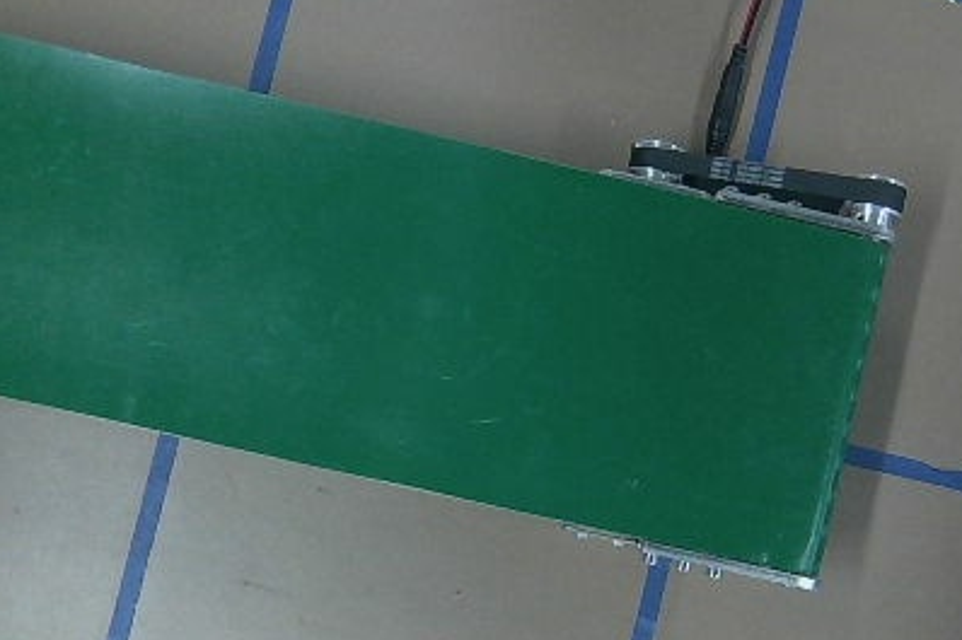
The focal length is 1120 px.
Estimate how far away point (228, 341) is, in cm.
46.4
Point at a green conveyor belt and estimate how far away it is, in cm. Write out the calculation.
Position in the image: (80, 233)
Edges: (270, 452), (347, 116)
Size in pixels = sqrt((347 - 270)^2 + (452 - 116)^2) = 345 px
Actual size: about 14.5 cm
Depth = focal length * actual size / size in pixels = 1120 * 14.5 / 345 = 47.1 cm
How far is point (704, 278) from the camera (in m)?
0.473
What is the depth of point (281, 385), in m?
0.464
